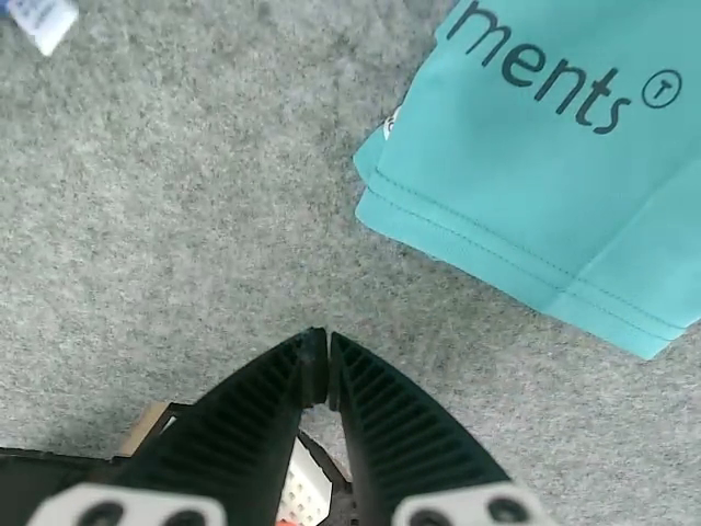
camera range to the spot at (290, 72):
17.0 centimetres.
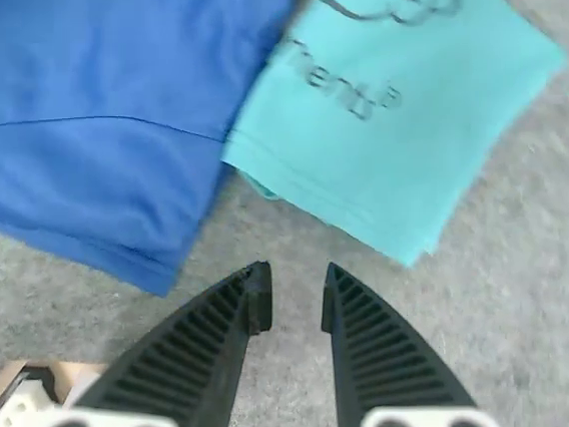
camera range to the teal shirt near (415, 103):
25.0 centimetres.
